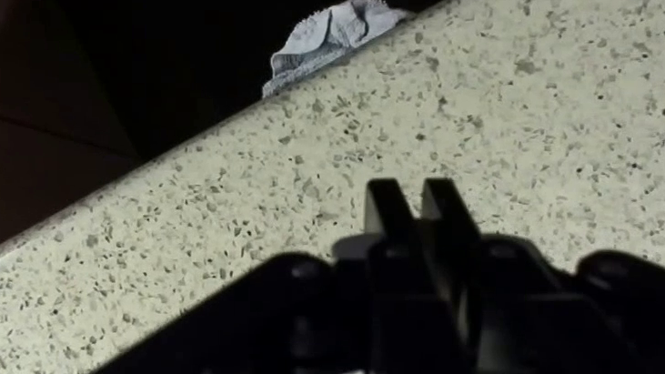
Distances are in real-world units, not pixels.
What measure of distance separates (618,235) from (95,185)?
656mm

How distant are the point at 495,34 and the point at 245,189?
0.135m

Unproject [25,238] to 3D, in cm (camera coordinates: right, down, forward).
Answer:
(-14.8, 2.5, 31.4)

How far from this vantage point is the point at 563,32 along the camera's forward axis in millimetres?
306

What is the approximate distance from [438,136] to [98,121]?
30.86 inches

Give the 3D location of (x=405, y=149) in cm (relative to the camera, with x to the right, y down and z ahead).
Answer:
(3.3, -1.7, 30.6)

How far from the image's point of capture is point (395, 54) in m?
0.308

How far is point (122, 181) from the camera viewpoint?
313mm

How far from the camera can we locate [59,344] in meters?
0.307

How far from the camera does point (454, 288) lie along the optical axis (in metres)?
0.143

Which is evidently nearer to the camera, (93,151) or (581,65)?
(581,65)

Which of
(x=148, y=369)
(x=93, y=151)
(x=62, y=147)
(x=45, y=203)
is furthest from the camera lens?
(x=93, y=151)

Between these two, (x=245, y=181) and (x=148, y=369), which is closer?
(x=148, y=369)

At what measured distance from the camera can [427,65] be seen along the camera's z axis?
1.009ft

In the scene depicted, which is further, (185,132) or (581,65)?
(185,132)

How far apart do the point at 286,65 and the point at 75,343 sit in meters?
0.215

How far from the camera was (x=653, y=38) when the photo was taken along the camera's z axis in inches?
11.96

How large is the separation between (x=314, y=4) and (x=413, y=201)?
0.908m

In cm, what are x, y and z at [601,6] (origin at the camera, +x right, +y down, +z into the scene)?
(12.1, -8.2, 30.5)

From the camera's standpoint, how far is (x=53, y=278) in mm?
309

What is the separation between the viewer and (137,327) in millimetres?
306

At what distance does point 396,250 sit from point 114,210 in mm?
214

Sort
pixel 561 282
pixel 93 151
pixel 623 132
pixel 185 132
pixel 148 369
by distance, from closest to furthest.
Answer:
pixel 148 369
pixel 561 282
pixel 623 132
pixel 93 151
pixel 185 132
